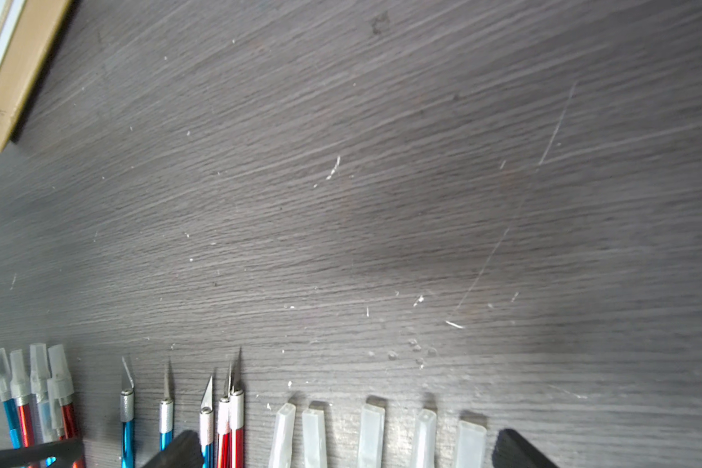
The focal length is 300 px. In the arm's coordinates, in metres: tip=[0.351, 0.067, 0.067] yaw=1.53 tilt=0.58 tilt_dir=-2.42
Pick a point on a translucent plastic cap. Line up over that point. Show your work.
Translucent plastic cap: pixel (283, 428)
Where the gripper would land: (405, 378)
Offset right in the picture ≈ -0.068 m
Offset up in the picture ≈ -0.035 m
Picture right, in the arm's axes = (cos(yaw), sin(yaw)) = (cos(1.53), sin(1.53)) = (0.041, 0.999)
Picture up, in the arm's axes = (-sin(yaw), cos(yaw)) = (-0.999, 0.041)
Move = offset right × picture right + offset up × picture up = -0.068 × (0.041, 0.999) + (-0.035) × (-0.999, 0.041) = (0.032, -0.069) m
New position = tip + move = (0.351, 0.067) + (0.032, -0.069) = (0.383, -0.002) m
Distance to move = √(0.032² + (-0.069)²) = 0.076 m
Lined up before the move (within 0.02 m)? 0.076 ≥ 0.02, so no
